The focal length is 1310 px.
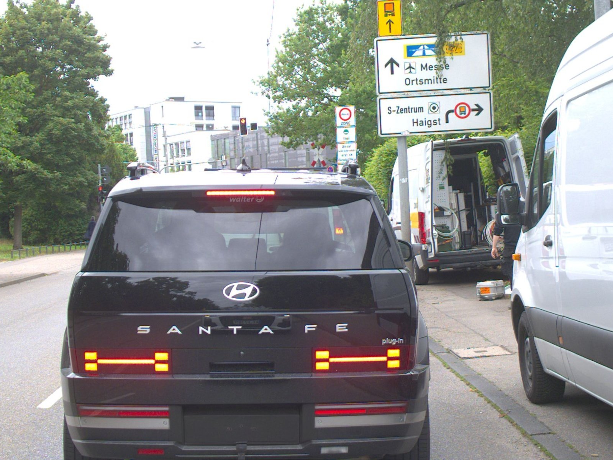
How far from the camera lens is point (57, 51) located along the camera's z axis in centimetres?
5823

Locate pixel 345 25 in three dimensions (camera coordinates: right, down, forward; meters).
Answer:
(1.89, -9.77, 63.11)

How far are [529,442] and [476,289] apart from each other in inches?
543

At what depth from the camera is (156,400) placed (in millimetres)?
5982

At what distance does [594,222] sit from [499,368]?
15.5 feet

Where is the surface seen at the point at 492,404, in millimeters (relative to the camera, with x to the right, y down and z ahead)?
(1448, 1349, 10265)

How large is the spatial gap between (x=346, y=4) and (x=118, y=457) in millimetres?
60470

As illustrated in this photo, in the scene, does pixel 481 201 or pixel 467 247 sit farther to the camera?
pixel 481 201

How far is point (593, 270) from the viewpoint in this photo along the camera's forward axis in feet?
25.2

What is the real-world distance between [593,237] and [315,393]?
232 cm

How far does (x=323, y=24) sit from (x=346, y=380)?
188 ft

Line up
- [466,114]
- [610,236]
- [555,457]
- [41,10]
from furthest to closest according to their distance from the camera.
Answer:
[41,10] > [466,114] > [555,457] > [610,236]

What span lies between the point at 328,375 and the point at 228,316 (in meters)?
0.56

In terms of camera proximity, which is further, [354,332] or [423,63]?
[423,63]

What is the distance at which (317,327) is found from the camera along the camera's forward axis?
19.8 feet

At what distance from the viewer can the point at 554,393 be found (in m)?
9.42

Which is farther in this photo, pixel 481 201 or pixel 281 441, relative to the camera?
pixel 481 201

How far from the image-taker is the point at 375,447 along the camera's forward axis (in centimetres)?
605

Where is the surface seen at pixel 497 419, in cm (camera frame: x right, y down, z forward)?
(139, 137, 956)

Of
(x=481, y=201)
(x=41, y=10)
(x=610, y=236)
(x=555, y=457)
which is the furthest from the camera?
(x=41, y=10)

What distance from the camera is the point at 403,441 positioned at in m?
6.09

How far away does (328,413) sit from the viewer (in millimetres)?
6019

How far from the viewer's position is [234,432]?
6.02 m
